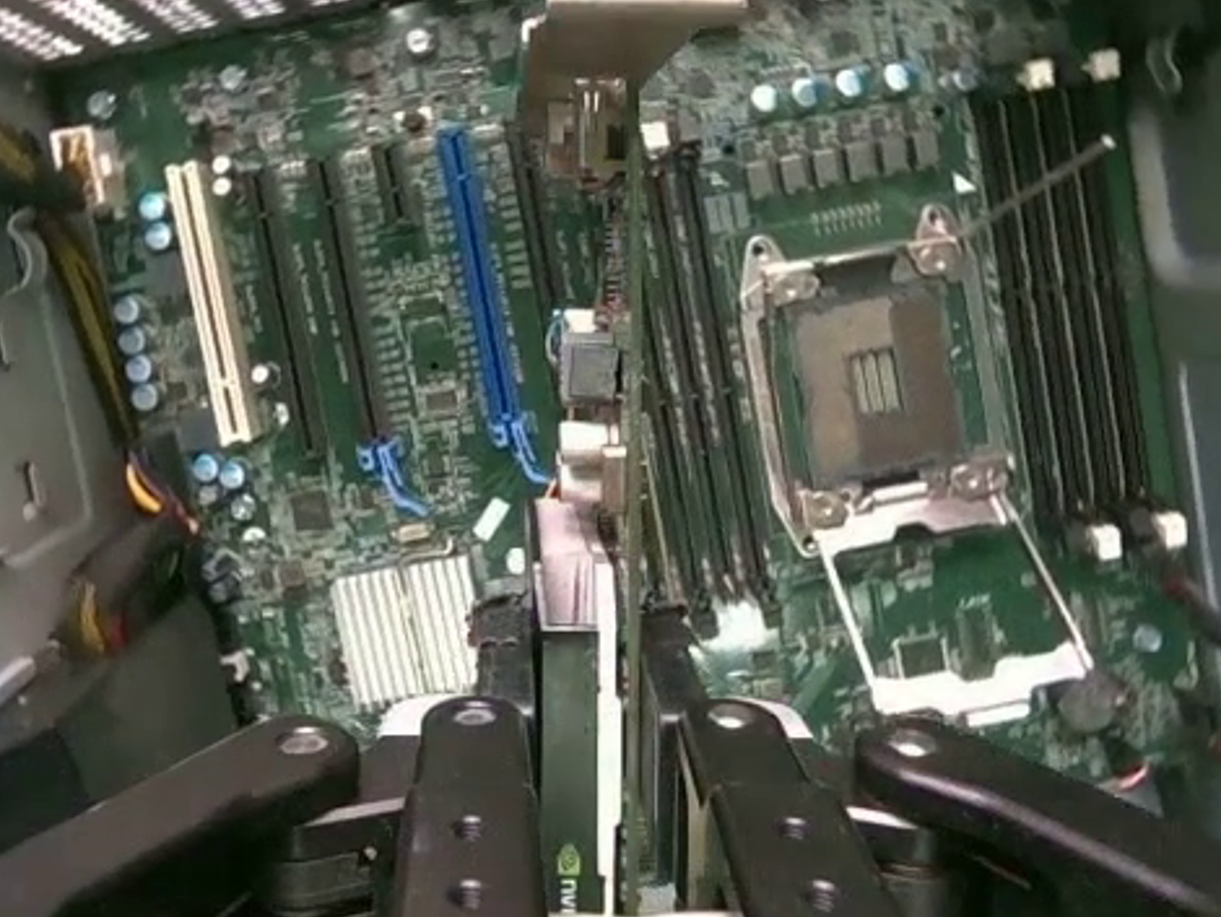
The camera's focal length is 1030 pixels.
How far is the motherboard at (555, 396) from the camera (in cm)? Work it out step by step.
Actual size ≈ 30.7 cm
Opposite edges: (185, 471), (1145, 277)
Size in pixels = √((1145 - 185)² + (471 - 277)²) = 979 px
Distance from the camera = focal length · actual size / size in pixels = 1030 · 30.7 / 979 = 32.3 cm
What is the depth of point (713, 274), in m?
0.32
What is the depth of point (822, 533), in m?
0.32
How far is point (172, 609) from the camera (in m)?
0.28
